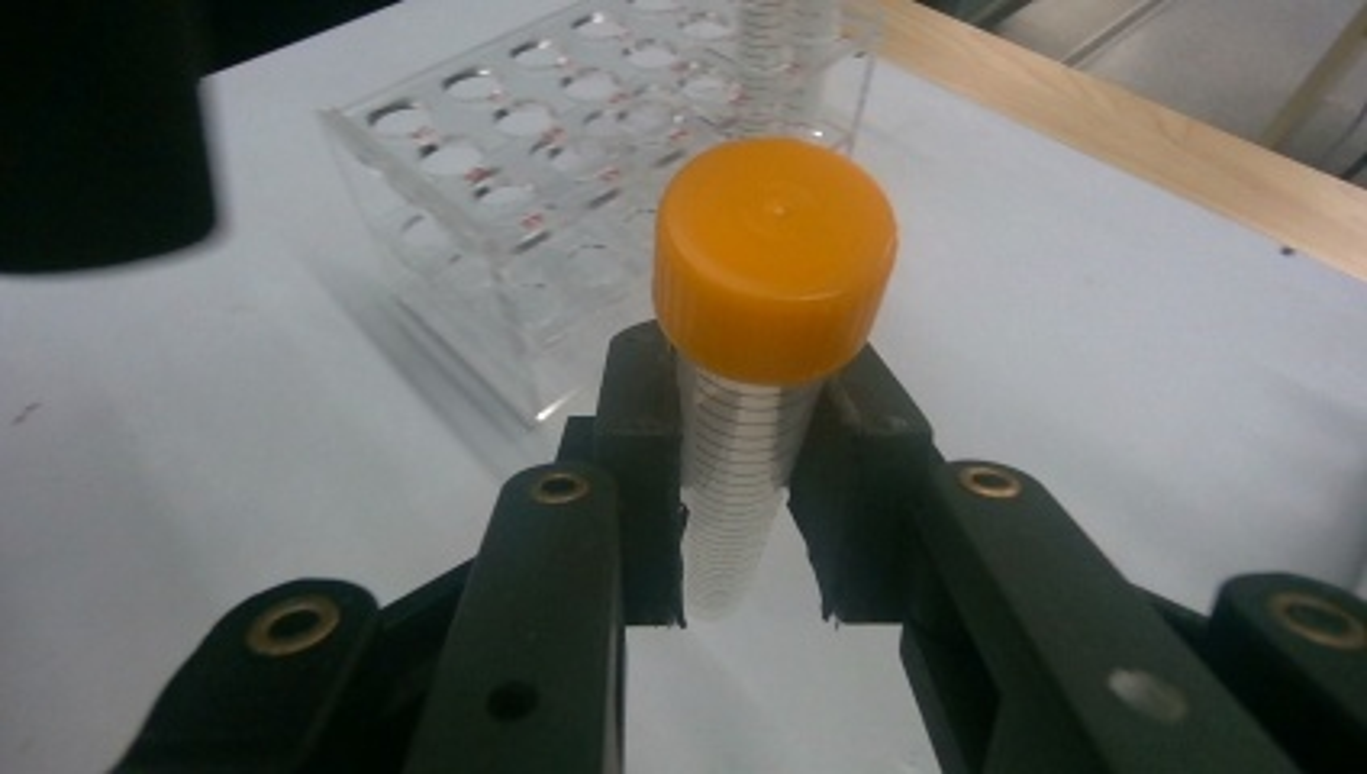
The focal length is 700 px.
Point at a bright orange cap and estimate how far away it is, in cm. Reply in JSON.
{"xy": [775, 230], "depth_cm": 5.2}
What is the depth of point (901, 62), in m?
0.38
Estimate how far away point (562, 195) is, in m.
0.17
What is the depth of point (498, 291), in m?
0.17
